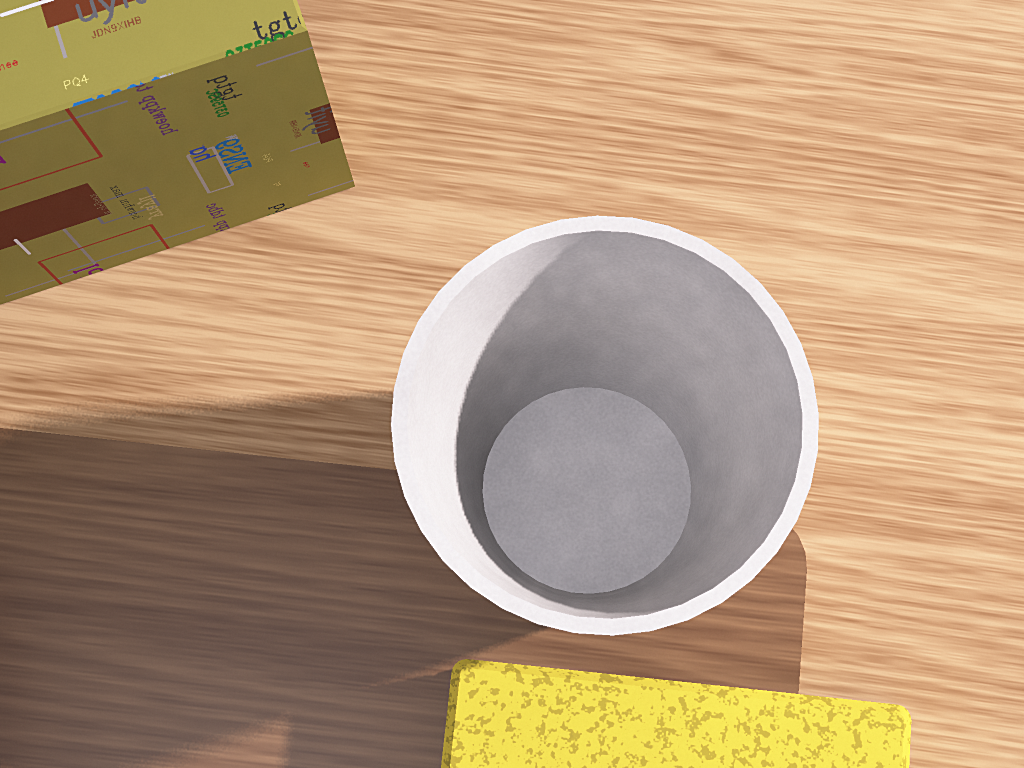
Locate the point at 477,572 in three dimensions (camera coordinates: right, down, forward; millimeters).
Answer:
(-6, 35, 291)

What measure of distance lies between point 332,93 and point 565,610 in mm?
170

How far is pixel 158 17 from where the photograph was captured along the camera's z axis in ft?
1.03

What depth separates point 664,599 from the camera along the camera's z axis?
1.020 ft

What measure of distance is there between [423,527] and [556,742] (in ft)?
0.24

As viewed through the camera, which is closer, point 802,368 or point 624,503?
point 802,368

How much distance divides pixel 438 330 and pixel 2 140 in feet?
0.31

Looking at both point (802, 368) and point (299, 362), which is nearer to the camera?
point (802, 368)

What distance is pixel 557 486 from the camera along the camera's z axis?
1.252 feet

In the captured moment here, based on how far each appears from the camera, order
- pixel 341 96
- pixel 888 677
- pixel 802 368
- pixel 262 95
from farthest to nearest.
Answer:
pixel 341 96 > pixel 888 677 > pixel 262 95 > pixel 802 368

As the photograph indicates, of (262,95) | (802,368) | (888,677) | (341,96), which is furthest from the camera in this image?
(341,96)

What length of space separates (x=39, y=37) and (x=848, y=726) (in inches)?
8.68

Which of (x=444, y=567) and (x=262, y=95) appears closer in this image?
(x=262, y=95)

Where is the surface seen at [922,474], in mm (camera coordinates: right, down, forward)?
(100, 22, 386)

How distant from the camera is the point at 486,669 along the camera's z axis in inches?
13.58

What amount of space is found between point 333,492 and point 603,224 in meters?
0.12

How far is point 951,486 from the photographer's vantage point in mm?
385

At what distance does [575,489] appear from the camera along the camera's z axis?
0.38 meters

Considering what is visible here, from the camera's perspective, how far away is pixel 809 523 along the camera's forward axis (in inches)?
15.10

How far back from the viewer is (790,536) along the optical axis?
38.3 cm

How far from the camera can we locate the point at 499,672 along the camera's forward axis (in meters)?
0.34

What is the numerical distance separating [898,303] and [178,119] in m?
0.18

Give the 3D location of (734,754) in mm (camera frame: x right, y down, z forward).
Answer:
(48, 80, 340)
